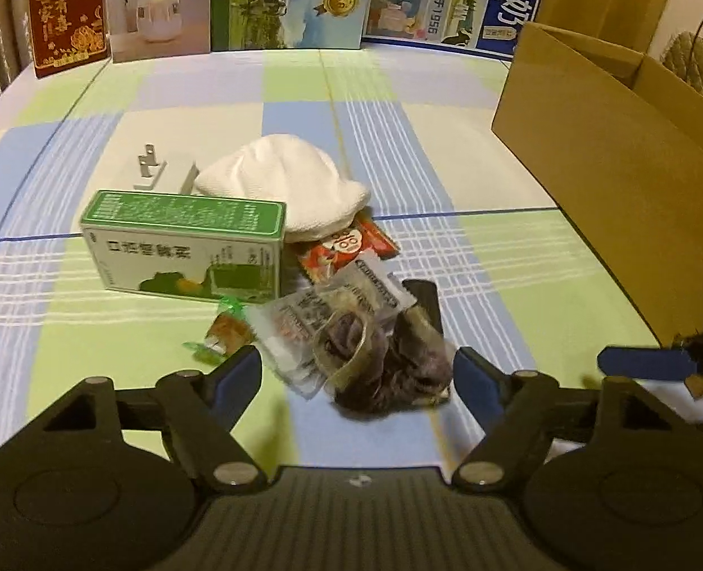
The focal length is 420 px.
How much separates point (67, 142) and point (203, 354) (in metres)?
0.27

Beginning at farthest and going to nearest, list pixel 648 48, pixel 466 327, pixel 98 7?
pixel 648 48 → pixel 98 7 → pixel 466 327

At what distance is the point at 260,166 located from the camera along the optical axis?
0.25 metres

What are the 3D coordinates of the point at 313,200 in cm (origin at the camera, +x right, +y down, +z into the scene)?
(-2.3, -5.1, 25.0)

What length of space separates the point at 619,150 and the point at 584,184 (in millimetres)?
49

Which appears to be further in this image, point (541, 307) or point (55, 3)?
point (55, 3)

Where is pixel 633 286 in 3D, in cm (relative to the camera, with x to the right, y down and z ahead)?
(21.4, 0.5, 26.9)

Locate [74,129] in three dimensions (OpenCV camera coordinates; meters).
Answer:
(-0.271, -0.145, 0.323)

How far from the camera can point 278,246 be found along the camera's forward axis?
0.664ft

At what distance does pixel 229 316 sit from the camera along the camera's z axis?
215 mm

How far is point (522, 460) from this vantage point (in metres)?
0.07

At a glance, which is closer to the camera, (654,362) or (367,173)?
(654,362)

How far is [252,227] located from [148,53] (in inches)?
15.59

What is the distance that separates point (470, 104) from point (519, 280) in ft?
0.87

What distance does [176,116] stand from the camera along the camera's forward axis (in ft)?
1.16

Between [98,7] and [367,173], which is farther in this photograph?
[98,7]

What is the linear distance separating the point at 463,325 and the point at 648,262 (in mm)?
152

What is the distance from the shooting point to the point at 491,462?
0.07 m

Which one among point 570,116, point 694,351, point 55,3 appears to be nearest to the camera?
point 694,351

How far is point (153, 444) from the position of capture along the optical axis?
176 mm

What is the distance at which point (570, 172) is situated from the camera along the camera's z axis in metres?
0.31

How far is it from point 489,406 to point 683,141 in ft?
0.75

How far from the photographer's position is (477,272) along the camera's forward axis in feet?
0.91
